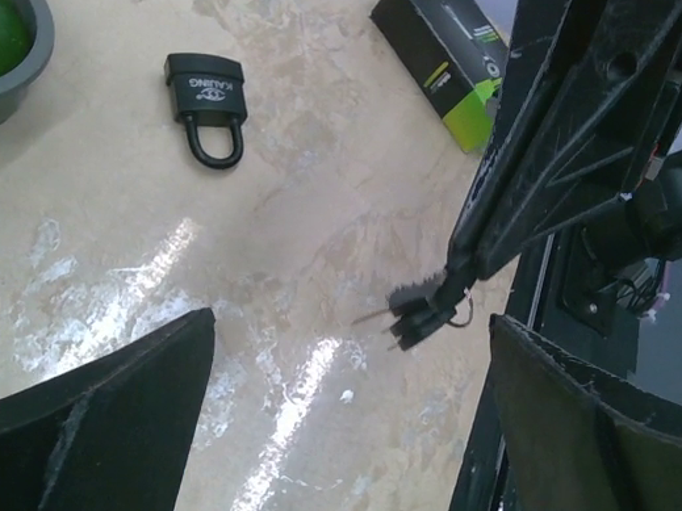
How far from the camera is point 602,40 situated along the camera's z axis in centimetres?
15.1

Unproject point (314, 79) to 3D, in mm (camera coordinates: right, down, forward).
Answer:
(-24, -162, 468)

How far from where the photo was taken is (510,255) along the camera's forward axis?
17.6 cm

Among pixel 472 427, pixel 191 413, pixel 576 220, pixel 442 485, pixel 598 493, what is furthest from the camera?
pixel 472 427

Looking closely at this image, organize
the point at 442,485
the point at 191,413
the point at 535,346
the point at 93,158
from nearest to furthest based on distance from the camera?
the point at 535,346, the point at 191,413, the point at 93,158, the point at 442,485

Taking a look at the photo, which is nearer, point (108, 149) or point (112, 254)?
point (112, 254)

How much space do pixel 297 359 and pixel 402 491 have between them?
0.120m

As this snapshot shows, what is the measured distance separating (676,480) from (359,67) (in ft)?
1.613

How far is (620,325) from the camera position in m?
0.518

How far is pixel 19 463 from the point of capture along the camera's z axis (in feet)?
0.232

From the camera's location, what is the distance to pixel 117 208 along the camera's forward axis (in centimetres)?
35.0

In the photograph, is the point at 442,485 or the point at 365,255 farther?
the point at 365,255

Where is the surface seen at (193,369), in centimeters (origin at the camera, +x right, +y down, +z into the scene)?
(-3.7, 2.9, 13.4)

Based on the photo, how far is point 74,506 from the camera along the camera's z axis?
0.273 feet

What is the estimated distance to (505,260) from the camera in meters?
0.175

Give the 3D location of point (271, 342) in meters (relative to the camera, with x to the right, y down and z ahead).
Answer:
(-0.048, 0.060, 0.362)

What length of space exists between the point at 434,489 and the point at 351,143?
0.290 meters

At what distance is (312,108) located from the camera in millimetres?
454

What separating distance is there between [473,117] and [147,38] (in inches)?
11.74

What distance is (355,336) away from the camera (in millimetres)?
392

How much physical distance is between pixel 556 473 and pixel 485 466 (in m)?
0.338

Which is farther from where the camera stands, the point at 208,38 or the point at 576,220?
the point at 208,38

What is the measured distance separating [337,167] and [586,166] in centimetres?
28.4
